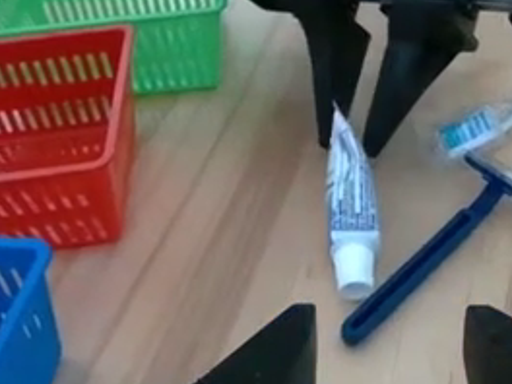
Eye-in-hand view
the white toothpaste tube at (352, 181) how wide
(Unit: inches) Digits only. 0.9
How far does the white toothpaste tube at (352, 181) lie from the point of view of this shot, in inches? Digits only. 11.3
